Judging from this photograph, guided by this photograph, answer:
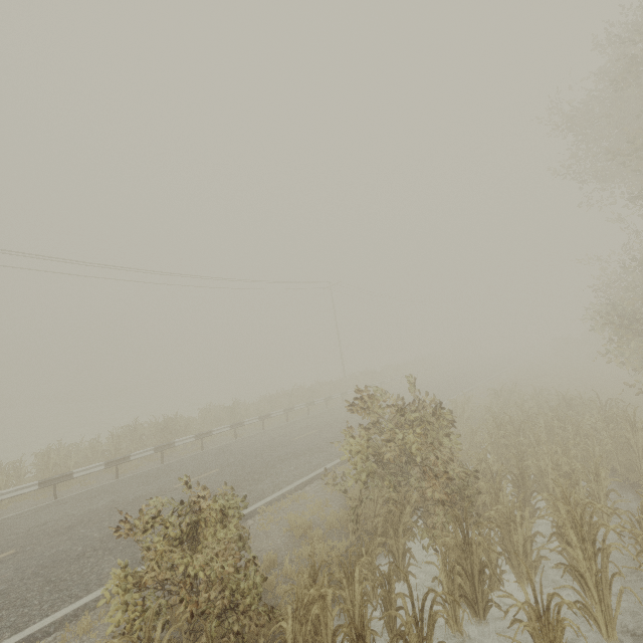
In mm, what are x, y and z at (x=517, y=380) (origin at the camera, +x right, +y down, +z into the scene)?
(16037, 4799, 26250)

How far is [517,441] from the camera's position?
10.6 m

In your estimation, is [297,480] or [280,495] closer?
[280,495]

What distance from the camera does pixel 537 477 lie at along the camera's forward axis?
8.93m

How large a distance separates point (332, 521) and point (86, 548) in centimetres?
613

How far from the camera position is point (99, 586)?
666cm

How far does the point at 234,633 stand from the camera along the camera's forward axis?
470 cm

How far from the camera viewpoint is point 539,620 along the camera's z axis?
13.3ft

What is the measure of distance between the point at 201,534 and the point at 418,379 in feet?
107

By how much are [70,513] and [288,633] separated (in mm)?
9303

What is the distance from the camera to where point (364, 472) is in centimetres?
731

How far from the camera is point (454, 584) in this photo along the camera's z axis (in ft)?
17.1

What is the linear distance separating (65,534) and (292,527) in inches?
249

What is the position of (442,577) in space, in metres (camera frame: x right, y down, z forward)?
(1.97, 4.17, 5.24)

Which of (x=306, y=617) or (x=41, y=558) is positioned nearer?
(x=306, y=617)

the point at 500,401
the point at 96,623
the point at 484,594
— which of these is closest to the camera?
the point at 484,594

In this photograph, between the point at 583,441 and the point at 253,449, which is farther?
the point at 253,449

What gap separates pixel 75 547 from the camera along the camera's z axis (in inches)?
318

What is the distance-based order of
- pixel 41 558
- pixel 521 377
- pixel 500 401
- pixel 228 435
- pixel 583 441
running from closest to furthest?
pixel 41 558 < pixel 583 441 < pixel 500 401 < pixel 228 435 < pixel 521 377

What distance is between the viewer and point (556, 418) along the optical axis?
11.6 meters
